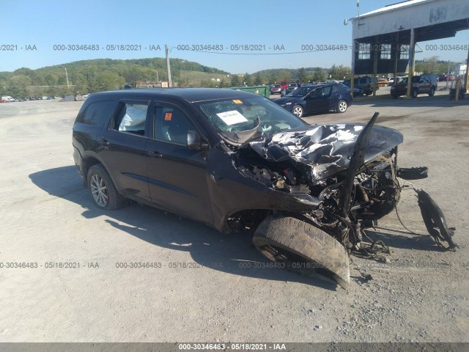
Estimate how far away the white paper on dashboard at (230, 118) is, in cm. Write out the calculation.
Edges: (216, 114), (247, 120)
Actual size: about 37.8 cm
Apparent size = sqrt((247 - 216)^2 + (120 - 114)^2) = 32 px
Focal length: about 340 px
Depth = focal length * actual size / apparent size = 340 * 37.8 / 32 = 401.6 cm
